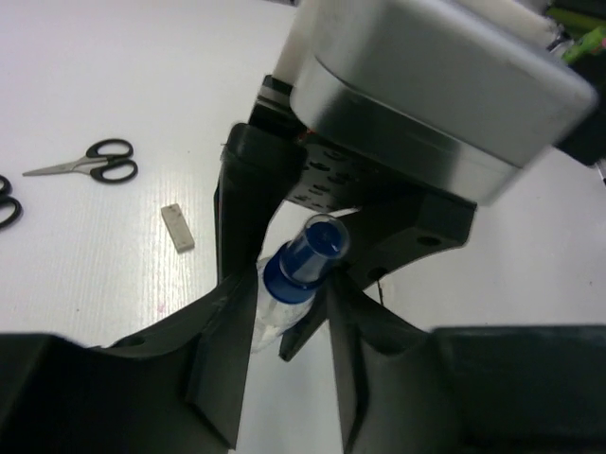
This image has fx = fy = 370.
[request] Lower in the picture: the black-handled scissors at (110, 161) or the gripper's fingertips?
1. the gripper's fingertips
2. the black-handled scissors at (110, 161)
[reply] 1
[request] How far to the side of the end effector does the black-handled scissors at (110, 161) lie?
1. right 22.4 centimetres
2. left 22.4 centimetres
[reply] 2
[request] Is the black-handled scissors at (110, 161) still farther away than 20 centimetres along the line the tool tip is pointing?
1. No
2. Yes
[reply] 2
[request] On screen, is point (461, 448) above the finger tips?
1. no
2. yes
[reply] 1
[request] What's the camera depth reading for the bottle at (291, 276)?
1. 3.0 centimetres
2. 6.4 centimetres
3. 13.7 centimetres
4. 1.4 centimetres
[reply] 3
